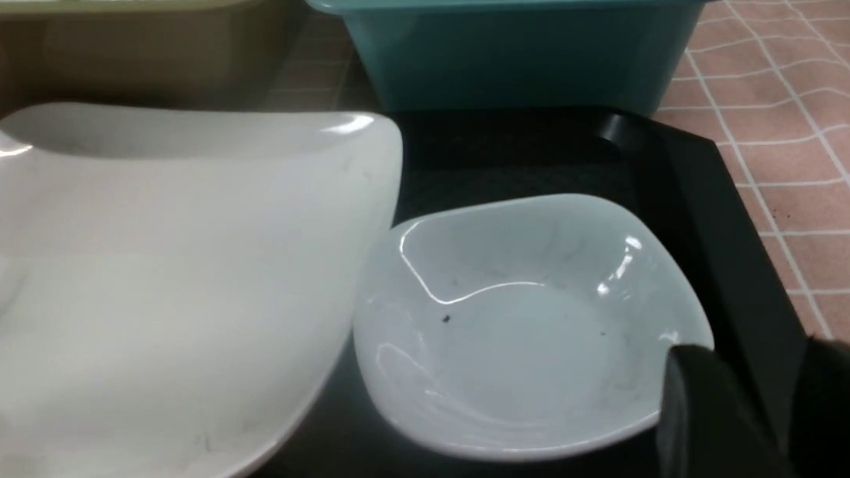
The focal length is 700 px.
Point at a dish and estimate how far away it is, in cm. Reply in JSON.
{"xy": [529, 304], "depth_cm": 31.1}
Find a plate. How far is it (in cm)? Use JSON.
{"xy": [188, 223], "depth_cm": 36.0}
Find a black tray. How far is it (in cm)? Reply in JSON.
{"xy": [491, 155], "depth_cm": 40.4}
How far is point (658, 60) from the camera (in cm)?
39.1
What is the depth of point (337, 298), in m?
0.31
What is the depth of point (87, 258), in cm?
34.3
